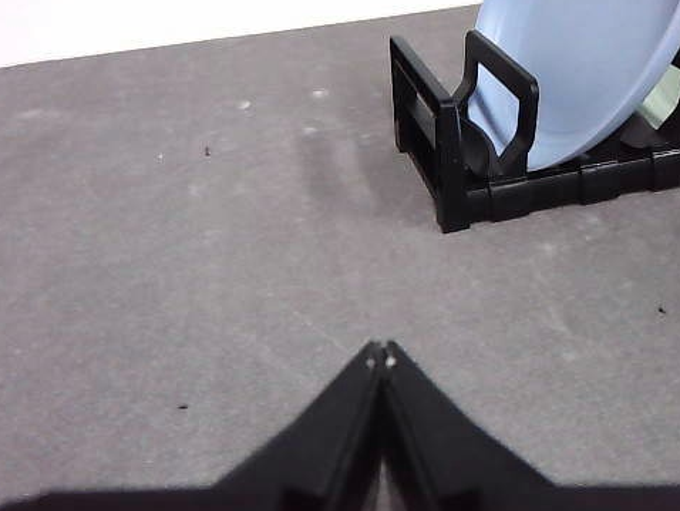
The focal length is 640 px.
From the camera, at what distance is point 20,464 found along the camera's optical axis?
267 millimetres

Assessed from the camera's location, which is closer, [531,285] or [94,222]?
[531,285]

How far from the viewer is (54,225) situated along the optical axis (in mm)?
414

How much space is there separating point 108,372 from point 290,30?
502mm

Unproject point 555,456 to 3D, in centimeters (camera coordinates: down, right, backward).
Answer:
(7.5, 8.0, -23.9)

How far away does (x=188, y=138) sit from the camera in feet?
1.639

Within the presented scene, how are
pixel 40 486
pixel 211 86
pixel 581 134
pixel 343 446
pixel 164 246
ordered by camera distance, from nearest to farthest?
pixel 343 446 → pixel 40 486 → pixel 581 134 → pixel 164 246 → pixel 211 86

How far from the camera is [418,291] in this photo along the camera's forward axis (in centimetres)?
32.4

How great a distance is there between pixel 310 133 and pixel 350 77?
0.372ft

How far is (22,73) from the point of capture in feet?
2.205

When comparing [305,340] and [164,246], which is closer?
[305,340]

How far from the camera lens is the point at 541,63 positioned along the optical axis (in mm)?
406

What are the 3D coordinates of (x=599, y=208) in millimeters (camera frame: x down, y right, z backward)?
(-27, 150, -365)

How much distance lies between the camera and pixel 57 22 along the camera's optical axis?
682 mm

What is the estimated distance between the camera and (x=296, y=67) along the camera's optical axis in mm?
608

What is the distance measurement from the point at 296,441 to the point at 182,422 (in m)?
0.198

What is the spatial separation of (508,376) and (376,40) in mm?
463

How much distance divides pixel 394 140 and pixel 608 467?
28.8 cm

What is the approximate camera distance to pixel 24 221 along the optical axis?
0.424 m

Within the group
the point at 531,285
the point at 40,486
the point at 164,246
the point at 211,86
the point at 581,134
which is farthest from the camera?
the point at 211,86

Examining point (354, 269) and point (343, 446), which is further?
point (354, 269)

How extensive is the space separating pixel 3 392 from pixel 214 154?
0.226 metres

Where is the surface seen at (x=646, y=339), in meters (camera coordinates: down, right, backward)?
(0.037, 0.135, -0.279)
